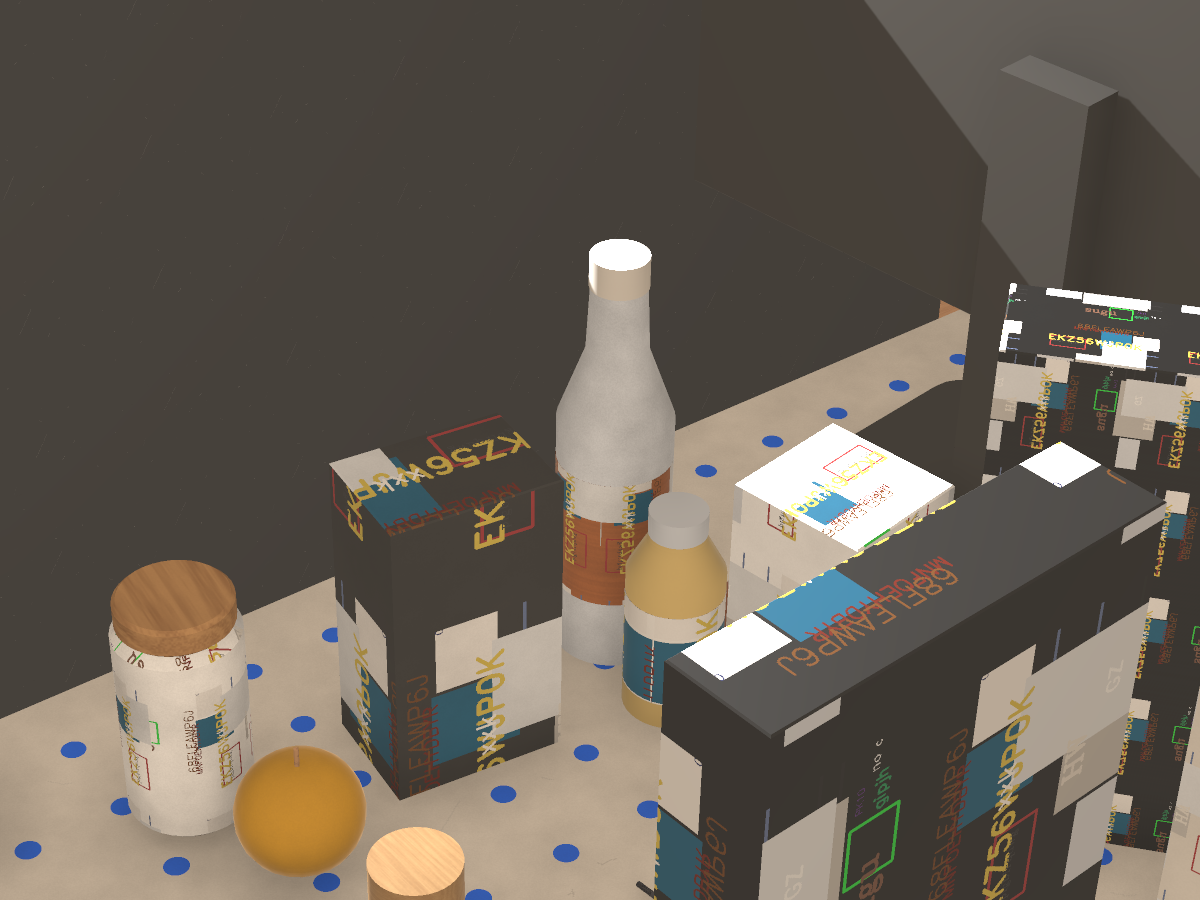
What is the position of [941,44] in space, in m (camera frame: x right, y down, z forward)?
(0.180, -0.214, 1.335)

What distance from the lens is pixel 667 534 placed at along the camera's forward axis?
122.7cm

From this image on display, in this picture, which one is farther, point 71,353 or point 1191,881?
point 71,353

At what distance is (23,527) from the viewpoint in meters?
1.462

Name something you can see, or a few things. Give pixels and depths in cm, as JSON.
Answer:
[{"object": "bottle", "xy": [610, 450], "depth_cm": 124.5}, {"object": "jar", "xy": [181, 695], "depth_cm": 115.4}]

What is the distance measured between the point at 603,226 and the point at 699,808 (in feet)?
2.681

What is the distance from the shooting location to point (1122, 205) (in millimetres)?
1290

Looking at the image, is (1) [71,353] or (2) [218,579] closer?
(2) [218,579]

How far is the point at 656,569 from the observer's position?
48.67 inches

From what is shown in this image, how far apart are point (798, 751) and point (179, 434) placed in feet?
2.436

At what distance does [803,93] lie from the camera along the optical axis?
1.423m

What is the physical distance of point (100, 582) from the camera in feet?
4.982

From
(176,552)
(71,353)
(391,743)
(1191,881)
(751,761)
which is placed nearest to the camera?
(751,761)

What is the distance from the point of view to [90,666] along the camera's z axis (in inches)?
60.84

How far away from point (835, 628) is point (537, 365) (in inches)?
32.05

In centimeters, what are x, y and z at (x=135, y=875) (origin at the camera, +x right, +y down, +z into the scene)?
(-21.9, 20.0, 118.9)

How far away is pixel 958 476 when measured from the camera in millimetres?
1417

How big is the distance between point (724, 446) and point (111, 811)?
0.445 meters
